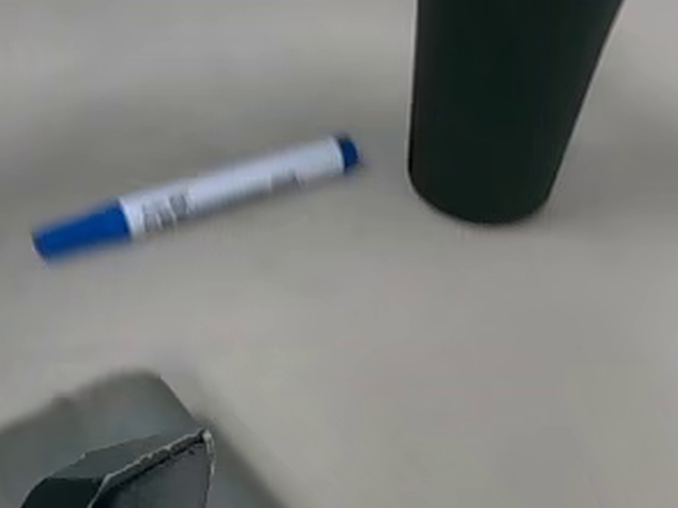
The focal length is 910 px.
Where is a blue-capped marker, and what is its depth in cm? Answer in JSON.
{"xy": [145, 212], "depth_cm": 32.5}
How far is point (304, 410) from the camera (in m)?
0.286
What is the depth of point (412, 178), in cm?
36.1
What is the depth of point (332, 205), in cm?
35.0
